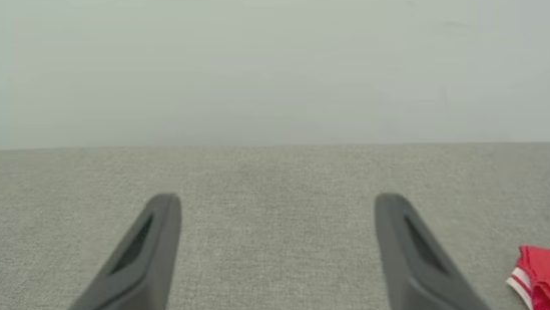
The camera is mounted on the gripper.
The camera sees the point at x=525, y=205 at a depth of 0.375 m.
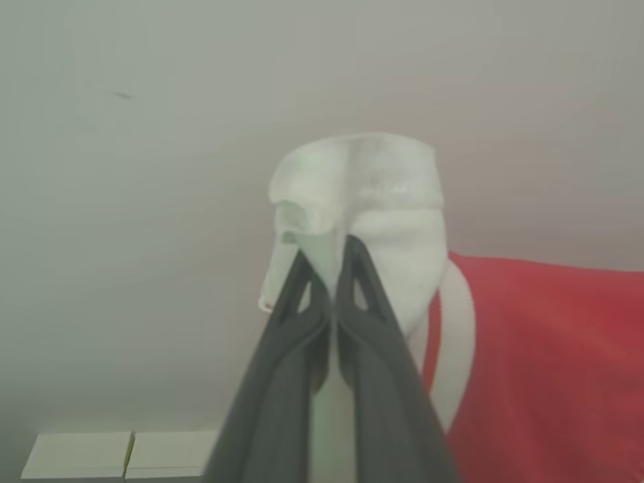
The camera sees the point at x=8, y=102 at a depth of 0.281 m.
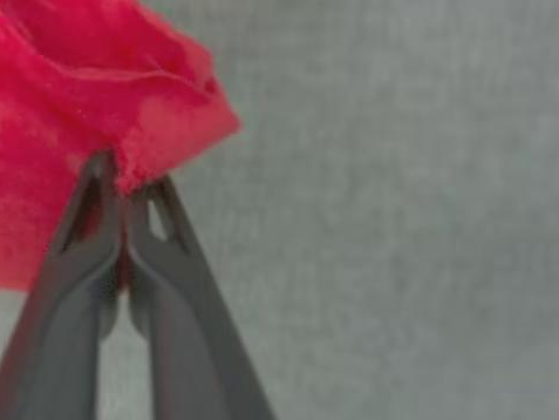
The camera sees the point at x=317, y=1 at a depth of 0.128 m.
